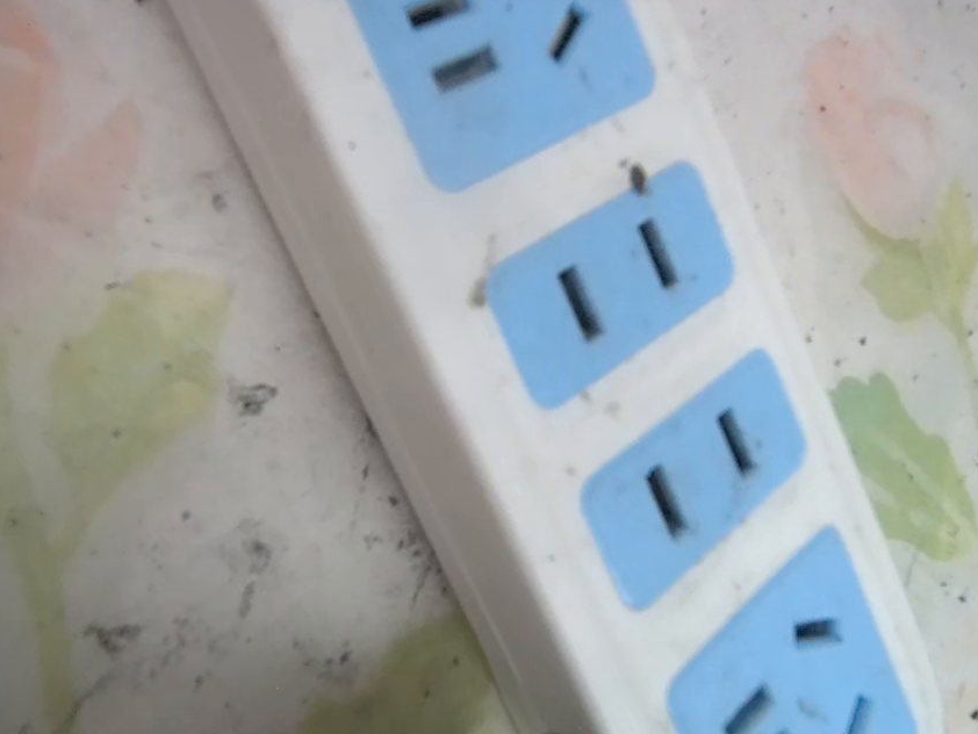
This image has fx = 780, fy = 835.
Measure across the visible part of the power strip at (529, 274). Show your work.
True span ≈ 5.4 cm
Edges: (345, 364), (736, 175)
Span in the image = √((736 − 345)² + (364 − 175)²) = 434 px
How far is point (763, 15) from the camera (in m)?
0.146
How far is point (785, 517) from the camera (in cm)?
10.0
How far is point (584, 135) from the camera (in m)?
0.089
